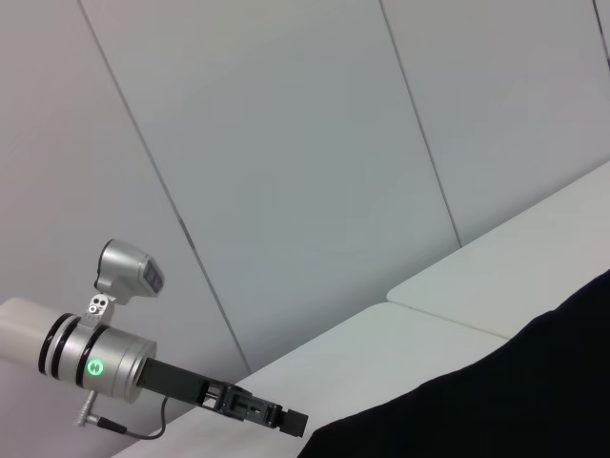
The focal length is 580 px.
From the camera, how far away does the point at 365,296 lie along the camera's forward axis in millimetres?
894

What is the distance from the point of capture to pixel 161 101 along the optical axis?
2.462 feet

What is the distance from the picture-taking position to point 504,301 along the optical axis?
2.288ft

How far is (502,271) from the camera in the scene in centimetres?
77.8

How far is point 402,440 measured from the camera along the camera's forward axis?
506 millimetres

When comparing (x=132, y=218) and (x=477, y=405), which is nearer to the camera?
(x=477, y=405)

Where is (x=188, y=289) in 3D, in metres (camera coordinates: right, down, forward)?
(-0.169, 0.081, 0.797)

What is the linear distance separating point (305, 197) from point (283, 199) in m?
0.03

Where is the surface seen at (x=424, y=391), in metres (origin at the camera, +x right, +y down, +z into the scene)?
(0.110, 0.155, 0.562)

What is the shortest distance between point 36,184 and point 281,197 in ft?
1.03

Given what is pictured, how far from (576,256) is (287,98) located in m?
0.43

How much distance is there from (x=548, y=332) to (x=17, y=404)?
0.64 metres

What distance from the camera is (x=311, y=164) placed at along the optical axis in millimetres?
836

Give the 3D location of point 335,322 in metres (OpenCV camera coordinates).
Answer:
(0.038, 0.139, 0.879)

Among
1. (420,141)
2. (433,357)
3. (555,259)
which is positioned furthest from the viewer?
(420,141)

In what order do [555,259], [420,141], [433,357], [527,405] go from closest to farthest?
1. [527,405]
2. [433,357]
3. [555,259]
4. [420,141]

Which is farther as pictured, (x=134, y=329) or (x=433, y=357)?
(x=134, y=329)

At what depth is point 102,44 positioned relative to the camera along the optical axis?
2.350ft

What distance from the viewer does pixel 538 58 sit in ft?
3.13

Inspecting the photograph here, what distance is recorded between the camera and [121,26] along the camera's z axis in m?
0.72

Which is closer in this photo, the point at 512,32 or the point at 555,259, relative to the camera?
the point at 555,259

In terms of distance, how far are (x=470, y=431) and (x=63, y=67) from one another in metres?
0.61

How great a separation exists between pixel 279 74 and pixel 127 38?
20.2 cm
